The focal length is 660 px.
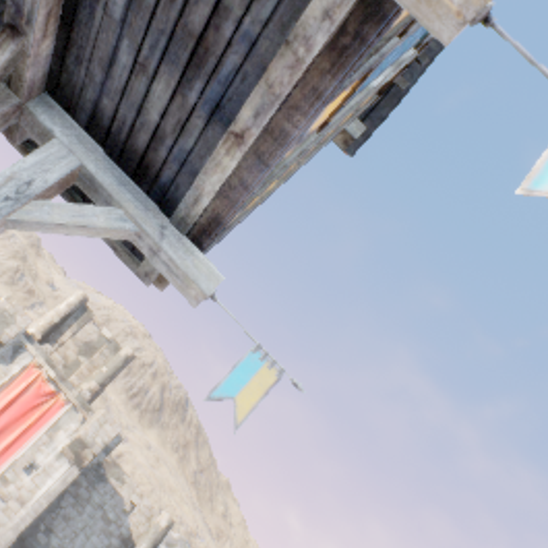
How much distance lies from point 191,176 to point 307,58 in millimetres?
1368

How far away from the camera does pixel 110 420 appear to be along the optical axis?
35717mm

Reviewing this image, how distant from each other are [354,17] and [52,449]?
3519 centimetres

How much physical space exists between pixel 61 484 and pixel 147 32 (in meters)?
34.4

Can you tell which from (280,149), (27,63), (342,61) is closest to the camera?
(342,61)

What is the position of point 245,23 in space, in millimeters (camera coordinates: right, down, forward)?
(-141, -1179, 2972)

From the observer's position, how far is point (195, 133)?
370 centimetres

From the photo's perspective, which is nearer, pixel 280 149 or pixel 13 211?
pixel 280 149

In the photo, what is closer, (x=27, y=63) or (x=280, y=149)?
(x=280, y=149)

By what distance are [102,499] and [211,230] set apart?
3726cm

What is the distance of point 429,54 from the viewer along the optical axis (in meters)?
6.93

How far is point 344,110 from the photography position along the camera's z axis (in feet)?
15.5

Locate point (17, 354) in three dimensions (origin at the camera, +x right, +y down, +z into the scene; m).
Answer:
(-13.52, 4.05, 34.32)

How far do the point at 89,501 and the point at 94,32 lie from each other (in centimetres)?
3785

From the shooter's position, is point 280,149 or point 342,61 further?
point 280,149

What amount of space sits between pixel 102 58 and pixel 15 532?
1331 inches

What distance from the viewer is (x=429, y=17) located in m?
2.20

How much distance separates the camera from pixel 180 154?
12.8ft

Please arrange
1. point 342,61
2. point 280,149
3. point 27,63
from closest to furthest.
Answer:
1. point 342,61
2. point 280,149
3. point 27,63

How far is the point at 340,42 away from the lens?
9.08 ft

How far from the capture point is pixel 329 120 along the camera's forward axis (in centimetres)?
441

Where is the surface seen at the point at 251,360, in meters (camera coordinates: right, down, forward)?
(-0.17, 0.54, 4.41)

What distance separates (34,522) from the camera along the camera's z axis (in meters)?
35.9
